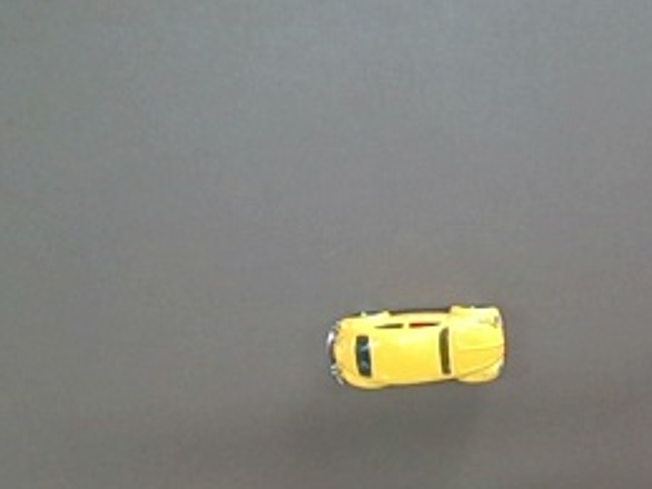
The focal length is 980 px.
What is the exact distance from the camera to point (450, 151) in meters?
0.61

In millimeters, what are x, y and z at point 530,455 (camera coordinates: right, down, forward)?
(134, 138, 616)

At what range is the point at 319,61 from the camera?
0.61 m

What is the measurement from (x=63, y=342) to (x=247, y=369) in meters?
0.12

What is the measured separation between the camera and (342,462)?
630 millimetres

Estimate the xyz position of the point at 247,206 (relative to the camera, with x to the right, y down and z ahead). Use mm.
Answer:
(-47, -21, 622)

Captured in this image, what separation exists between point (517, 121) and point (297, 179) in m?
0.14

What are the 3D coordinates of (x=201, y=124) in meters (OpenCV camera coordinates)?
(-0.073, -0.071, 0.621)

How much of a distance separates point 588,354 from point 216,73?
0.29 metres

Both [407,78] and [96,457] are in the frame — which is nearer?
[407,78]

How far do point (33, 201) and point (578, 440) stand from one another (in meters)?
0.38

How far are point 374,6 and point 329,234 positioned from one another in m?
0.14

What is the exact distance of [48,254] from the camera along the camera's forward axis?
0.64 metres

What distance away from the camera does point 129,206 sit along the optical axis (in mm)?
630

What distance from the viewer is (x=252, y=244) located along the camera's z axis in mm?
624

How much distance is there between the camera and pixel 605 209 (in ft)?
1.96

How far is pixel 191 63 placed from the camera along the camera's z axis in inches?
24.34

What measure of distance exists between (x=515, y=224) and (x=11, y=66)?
31.9 cm

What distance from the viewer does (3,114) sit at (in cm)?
63.3
